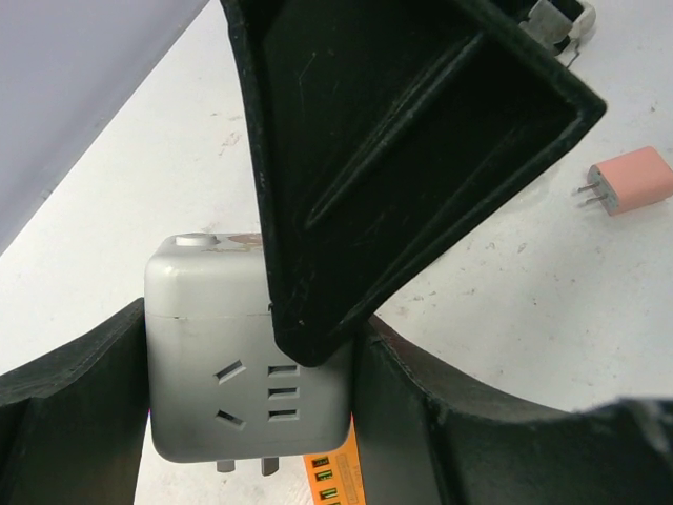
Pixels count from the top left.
### With only the camera's flash as light, would the orange power strip near 332,468 receive less flash light than the adapter near 245,405? Answer in JSON.
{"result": "yes"}

### With depth measured from the camera, does `depth(the orange power strip near 332,468) > depth(the adapter near 245,405)` hold? Answer in JSON.
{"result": "yes"}

